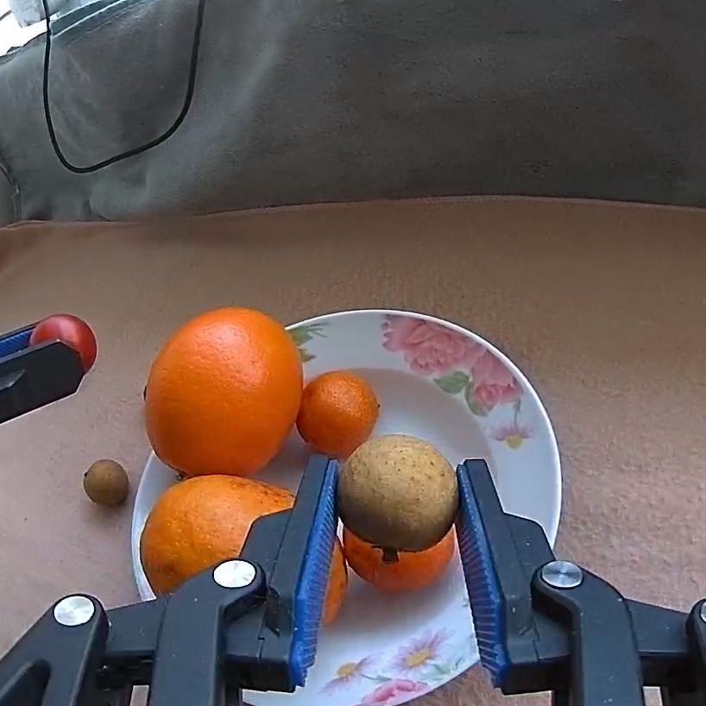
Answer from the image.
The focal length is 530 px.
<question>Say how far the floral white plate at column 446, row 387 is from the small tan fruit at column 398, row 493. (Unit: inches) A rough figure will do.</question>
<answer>Straight line: 5 inches.</answer>
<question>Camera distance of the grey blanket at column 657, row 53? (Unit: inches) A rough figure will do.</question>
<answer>It's roughly 8 inches from the lens.</answer>
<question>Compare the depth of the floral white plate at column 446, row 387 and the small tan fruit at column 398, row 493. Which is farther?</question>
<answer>Probably the floral white plate.</answer>
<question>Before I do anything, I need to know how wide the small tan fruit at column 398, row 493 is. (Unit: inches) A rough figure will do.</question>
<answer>Maybe 1 inch.</answer>
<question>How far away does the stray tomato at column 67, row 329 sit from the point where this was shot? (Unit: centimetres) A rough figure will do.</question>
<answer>About 16 centimetres from the camera.</answer>
